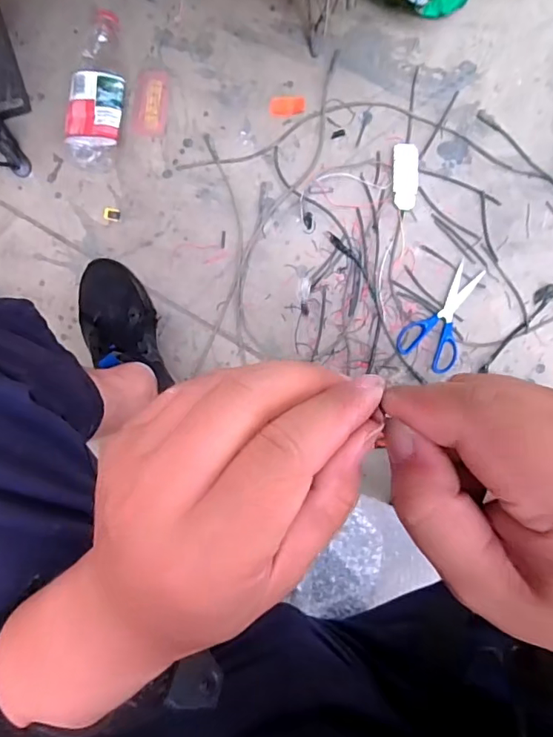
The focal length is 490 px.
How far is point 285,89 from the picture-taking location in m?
0.709

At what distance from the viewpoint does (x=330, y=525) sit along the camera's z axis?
0.162m

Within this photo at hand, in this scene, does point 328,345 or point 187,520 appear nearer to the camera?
point 187,520

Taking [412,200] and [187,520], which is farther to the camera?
[412,200]

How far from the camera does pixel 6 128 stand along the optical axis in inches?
26.97

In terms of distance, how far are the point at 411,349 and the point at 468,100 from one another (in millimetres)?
368

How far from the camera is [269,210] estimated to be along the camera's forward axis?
71.3cm

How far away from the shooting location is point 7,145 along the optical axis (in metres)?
0.689

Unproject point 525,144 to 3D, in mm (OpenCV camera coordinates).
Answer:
(358, -323, 699)

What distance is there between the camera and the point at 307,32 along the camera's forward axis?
0.688 m

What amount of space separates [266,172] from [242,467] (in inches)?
25.76

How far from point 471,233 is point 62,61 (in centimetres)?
64.9

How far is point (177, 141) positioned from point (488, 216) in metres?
0.470

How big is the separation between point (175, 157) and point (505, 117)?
0.482 m

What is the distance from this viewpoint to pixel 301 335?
726mm

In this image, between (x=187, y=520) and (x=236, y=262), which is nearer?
(x=187, y=520)

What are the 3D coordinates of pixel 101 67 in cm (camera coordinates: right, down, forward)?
(-25.1, -43.2, 69.6)

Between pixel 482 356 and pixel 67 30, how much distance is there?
76.9 cm

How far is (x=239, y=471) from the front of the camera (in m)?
0.136

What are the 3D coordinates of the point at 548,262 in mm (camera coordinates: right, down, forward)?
(404, -157, 721)

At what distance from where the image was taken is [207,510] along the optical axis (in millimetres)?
132
